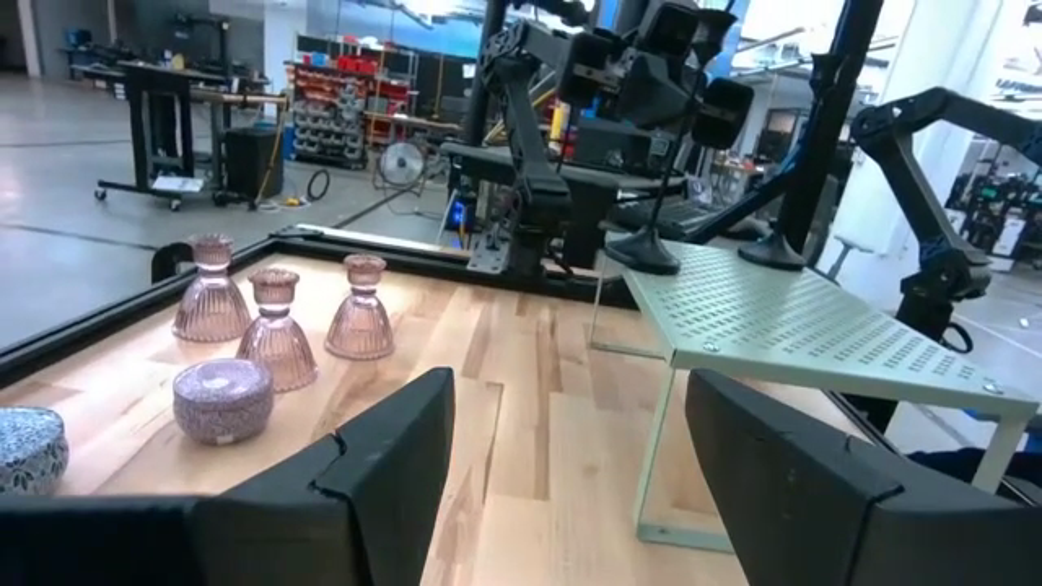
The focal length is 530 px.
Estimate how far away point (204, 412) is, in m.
0.343
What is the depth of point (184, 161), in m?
3.348
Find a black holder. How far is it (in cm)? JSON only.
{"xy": [639, 251], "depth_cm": 47.1}
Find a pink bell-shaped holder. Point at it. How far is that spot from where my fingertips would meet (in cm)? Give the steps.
Where the fingertips would meet: pixel (574, 390), depth ≈ 11.0 cm
Pink bell-shaped holder: pixel (360, 339), depth ≈ 49.6 cm
Forward = object depth - fingertip depth = 49.6 - 11.0 = 38.6 cm
Right of the fingertips ≈ -16.5 cm
Down from the fingertips ≈ 2.0 cm
Total distance = √(forward² + right² + down²) = √(38.6² + (-16.5)² + 2.0²) = 42.0 cm
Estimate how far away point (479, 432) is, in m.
0.423
